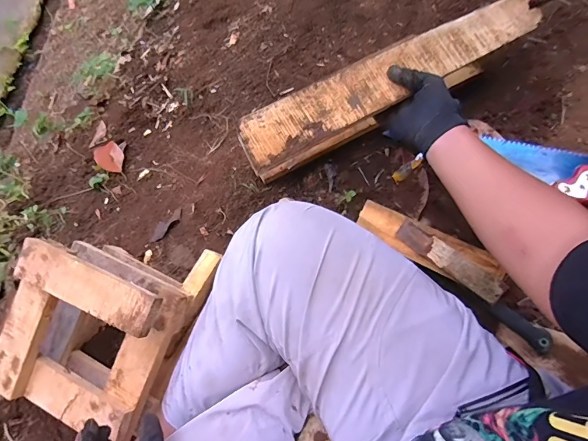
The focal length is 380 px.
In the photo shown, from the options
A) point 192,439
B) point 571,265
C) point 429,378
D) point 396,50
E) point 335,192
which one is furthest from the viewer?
point 335,192

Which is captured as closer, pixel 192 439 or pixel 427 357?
pixel 427 357

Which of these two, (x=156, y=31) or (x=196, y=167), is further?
(x=156, y=31)

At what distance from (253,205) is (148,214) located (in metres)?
0.255

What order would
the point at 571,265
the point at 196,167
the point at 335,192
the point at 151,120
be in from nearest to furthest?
the point at 571,265 < the point at 335,192 < the point at 196,167 < the point at 151,120

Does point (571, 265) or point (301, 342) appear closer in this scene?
point (571, 265)

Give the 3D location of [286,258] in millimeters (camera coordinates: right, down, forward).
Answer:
(-9, 46, 457)

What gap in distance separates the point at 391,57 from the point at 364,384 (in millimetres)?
494

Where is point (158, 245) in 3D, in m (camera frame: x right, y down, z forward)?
(-0.259, 0.050, 0.732)

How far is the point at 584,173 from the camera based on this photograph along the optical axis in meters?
0.624

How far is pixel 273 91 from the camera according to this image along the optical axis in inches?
30.13

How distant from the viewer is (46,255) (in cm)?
55.8

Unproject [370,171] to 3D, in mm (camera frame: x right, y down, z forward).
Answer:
(142, -89, 711)

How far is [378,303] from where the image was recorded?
443 mm

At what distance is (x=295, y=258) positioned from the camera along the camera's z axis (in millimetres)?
455

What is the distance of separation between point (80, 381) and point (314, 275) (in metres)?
0.400

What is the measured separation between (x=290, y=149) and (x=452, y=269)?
0.312 metres

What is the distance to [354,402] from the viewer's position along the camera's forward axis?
0.455m

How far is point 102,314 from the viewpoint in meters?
0.517

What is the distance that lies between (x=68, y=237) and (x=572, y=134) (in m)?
1.009

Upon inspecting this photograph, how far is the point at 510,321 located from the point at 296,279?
36.6cm

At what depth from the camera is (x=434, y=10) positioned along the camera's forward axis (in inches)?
30.87

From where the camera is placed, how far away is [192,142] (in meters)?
0.873
